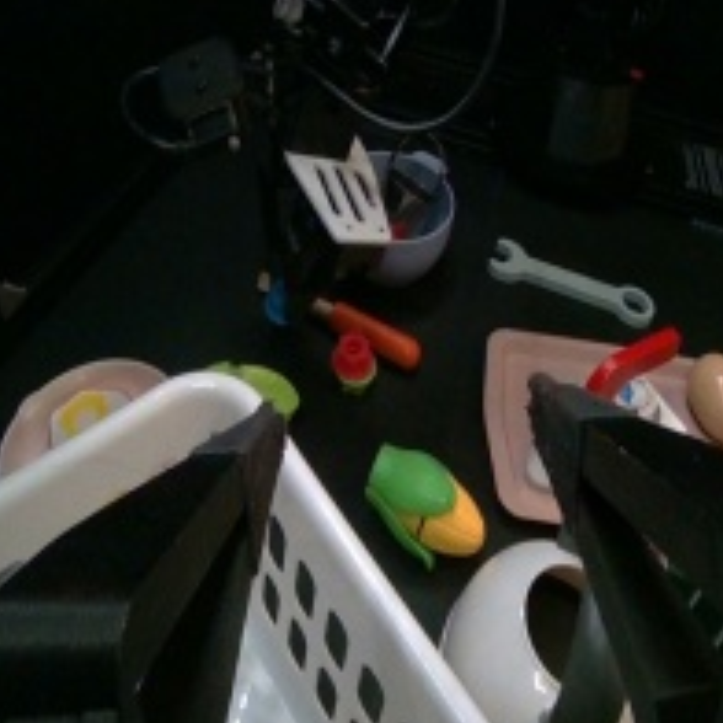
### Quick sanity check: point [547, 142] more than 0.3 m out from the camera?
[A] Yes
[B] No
A

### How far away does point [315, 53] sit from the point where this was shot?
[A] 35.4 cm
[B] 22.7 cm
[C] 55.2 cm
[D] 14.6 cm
A

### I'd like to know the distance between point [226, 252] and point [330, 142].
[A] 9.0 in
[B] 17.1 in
A

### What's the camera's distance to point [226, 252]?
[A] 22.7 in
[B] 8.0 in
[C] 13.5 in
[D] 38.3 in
A

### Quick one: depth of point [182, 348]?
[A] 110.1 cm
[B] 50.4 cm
B

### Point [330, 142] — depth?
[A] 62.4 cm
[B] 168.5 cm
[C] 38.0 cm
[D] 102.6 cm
C

